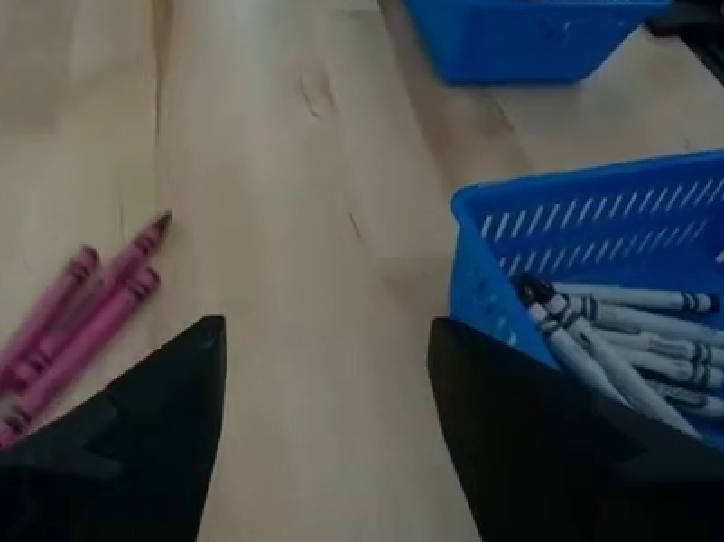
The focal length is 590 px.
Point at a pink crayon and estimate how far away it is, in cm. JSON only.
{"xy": [145, 242], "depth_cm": 23.7}
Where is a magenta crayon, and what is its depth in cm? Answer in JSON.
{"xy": [138, 288], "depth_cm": 22.4}
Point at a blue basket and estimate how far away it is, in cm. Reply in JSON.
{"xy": [502, 38], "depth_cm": 29.6}
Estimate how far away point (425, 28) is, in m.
0.337
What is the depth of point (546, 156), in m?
0.295
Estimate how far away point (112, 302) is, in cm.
21.9
